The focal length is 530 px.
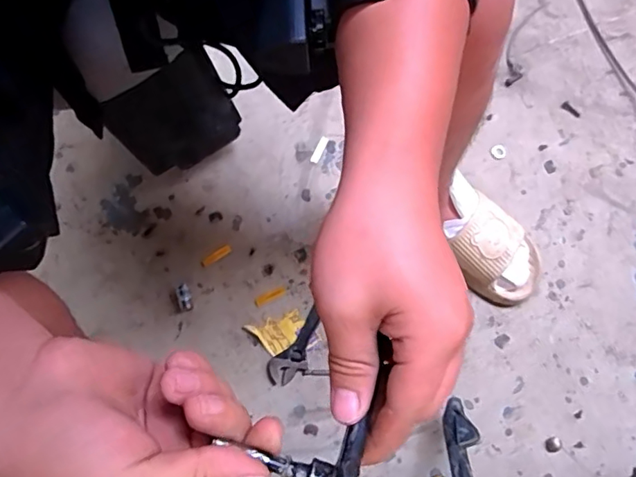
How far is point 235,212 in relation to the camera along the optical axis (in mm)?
879

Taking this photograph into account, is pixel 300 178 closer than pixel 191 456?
No

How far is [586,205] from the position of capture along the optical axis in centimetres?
86.1

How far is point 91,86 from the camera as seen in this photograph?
50.1 cm

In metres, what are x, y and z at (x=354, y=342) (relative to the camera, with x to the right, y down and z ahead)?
(0.017, 0.048, 0.246)

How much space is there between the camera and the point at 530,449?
77.1 cm

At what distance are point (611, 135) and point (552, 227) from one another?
201mm

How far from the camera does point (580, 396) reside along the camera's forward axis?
78.9 cm

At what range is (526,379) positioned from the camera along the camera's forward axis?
792 millimetres

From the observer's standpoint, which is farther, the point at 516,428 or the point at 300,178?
the point at 300,178

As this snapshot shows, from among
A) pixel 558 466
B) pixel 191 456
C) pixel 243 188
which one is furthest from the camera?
pixel 243 188

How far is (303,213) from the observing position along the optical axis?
2.877 ft

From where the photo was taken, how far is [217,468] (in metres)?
0.23

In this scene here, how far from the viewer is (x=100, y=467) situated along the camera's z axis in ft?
0.67

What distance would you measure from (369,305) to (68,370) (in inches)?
5.40

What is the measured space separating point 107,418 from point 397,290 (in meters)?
0.13

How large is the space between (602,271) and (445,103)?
688 mm

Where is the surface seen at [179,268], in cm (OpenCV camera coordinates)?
(-22.7, 4.9, 86.4)

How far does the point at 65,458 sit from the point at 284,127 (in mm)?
762

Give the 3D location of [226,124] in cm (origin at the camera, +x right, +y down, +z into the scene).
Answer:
(-13.9, -17.4, 80.7)

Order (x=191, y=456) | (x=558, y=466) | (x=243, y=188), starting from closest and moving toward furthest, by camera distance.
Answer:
(x=191, y=456) < (x=558, y=466) < (x=243, y=188)

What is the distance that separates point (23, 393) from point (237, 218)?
0.66 meters

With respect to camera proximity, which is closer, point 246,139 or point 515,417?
point 515,417
